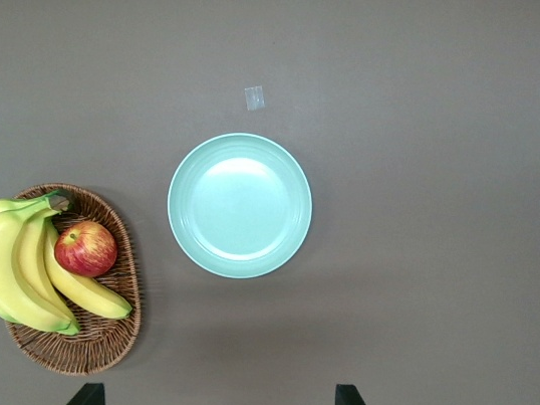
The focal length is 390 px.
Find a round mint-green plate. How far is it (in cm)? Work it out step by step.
Pixel: (239, 200)
Edges: (168, 205), (311, 205)
Span in the image = 311 - 168 = 143 px
True span: about 19.8 cm
Distance = focal length * true span / span in the image = 390 * 19.8 / 143 = 54.0 cm
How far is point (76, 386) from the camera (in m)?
0.609
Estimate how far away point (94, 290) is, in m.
0.538
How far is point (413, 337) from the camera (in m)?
0.570
